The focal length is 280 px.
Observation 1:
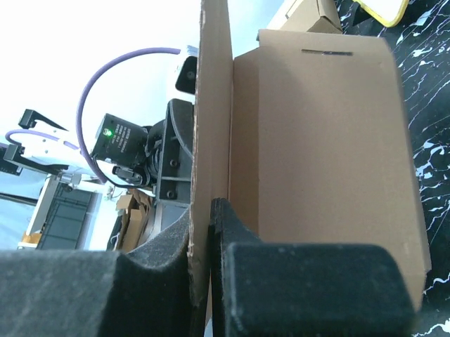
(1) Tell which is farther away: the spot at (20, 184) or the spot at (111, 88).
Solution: spot at (20, 184)
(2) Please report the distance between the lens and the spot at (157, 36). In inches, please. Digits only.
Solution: 28.3
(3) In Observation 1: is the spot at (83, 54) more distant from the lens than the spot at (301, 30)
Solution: yes
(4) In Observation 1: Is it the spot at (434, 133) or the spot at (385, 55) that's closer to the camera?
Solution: spot at (385, 55)
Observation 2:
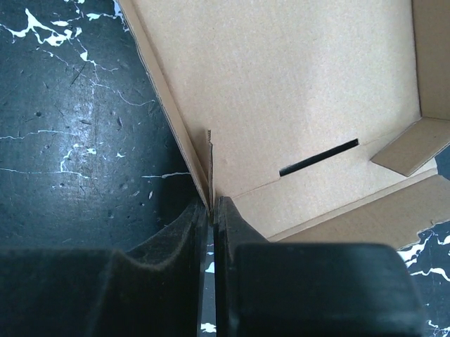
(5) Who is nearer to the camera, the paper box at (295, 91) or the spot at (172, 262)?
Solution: spot at (172, 262)
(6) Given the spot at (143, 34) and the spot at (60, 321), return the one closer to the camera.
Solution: spot at (60, 321)
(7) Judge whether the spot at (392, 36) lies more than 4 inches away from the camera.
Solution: yes
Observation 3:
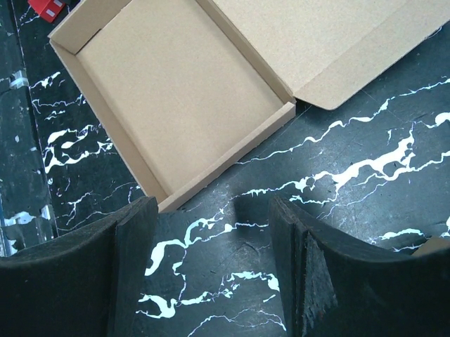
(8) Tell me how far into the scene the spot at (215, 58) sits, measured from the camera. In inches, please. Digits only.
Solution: 9.6
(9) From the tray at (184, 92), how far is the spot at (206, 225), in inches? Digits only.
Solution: 4.7
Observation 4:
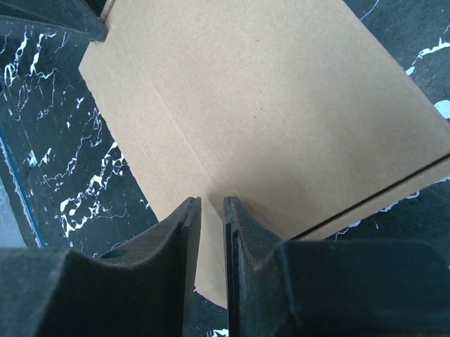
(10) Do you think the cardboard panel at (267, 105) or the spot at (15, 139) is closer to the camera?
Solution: cardboard panel at (267, 105)
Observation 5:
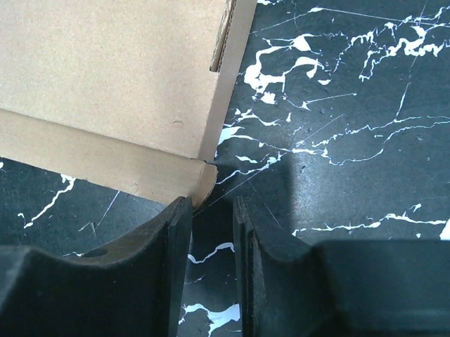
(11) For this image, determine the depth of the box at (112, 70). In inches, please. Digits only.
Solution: 5.1
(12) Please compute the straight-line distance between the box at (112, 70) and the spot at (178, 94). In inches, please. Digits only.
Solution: 1.3
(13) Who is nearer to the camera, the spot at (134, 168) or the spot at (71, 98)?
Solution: spot at (71, 98)
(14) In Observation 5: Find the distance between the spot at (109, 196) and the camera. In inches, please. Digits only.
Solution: 6.5
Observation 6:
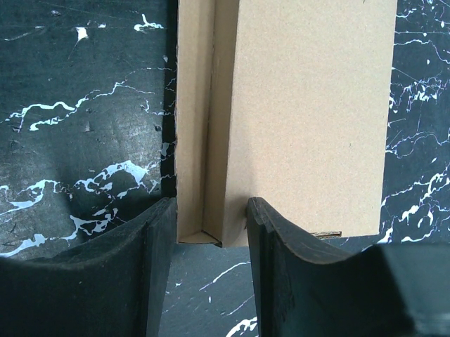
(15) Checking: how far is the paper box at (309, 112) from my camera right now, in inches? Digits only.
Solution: 6.5
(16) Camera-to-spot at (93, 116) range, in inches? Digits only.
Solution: 5.6
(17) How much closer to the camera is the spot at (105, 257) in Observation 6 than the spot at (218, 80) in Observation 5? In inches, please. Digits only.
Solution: 2.3
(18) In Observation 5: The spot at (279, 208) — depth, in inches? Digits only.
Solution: 6.0
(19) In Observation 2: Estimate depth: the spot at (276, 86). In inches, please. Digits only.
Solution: 5.9
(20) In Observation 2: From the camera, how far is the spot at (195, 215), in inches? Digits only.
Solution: 4.7
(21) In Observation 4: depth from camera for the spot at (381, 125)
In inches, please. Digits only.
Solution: 4.5
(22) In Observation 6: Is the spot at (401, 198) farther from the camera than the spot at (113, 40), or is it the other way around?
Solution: spot at (401, 198)
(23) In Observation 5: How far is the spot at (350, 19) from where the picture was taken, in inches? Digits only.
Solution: 5.7
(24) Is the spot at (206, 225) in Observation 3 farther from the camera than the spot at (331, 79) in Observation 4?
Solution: yes
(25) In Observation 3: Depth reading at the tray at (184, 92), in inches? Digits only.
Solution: 9.8
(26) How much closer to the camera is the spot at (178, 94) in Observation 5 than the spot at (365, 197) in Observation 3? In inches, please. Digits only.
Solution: 3.1
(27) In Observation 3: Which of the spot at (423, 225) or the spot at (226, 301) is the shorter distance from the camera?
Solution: spot at (423, 225)
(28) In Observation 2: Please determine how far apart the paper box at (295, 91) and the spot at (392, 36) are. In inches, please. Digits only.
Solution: 2.7
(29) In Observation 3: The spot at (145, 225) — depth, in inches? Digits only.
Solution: 5.3
